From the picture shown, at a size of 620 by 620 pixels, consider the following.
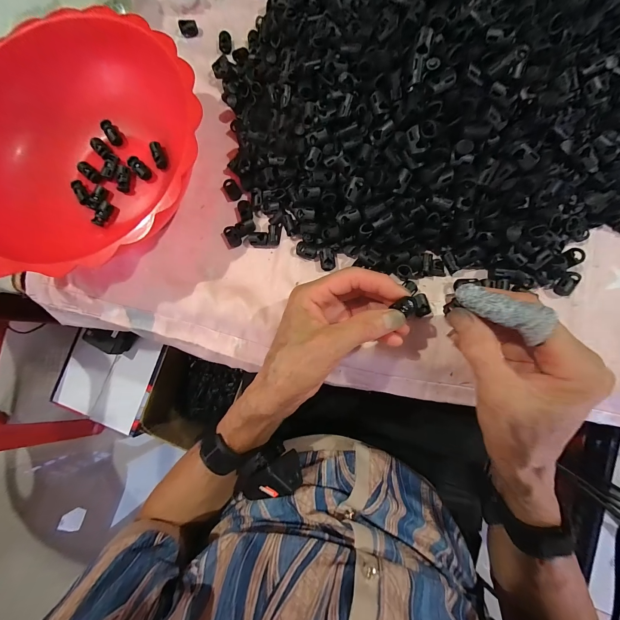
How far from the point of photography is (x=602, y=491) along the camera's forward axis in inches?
13.99

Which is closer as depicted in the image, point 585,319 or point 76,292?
point 585,319

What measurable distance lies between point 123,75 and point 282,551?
0.423 metres

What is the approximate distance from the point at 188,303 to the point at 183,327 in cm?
2.7

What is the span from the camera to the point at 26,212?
0.885ft

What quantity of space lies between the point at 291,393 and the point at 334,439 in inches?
6.19

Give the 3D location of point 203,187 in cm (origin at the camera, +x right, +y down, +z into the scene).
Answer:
(-11.4, -13.2, 30.3)

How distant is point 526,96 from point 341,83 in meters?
0.139

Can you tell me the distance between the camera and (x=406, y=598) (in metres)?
0.192

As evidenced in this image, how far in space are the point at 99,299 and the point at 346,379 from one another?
270 mm

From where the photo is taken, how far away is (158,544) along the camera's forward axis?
23.4 centimetres

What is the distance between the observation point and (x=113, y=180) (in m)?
0.305

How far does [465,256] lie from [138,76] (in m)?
0.334

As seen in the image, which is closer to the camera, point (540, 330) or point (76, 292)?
point (540, 330)

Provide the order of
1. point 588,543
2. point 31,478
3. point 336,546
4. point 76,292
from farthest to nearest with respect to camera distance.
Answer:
point 31,478
point 588,543
point 76,292
point 336,546

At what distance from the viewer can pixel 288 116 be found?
10.43 inches

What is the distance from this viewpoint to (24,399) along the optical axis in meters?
0.826

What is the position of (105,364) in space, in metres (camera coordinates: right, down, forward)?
(-0.453, 0.120, 0.624)

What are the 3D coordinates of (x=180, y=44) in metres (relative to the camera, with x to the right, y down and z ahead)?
(-0.149, -0.306, 0.325)

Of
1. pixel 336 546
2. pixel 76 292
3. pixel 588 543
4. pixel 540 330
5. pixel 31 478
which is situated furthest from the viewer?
pixel 31 478

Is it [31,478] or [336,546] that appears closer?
[336,546]

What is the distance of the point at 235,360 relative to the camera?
0.283 m

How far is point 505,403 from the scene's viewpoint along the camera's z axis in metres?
0.175
